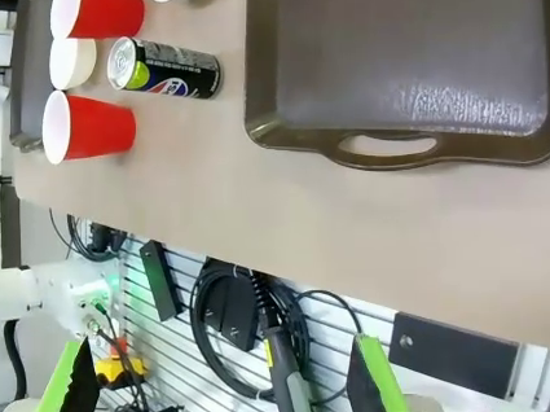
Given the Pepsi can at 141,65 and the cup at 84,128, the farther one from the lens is the cup.
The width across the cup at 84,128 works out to 8cm.
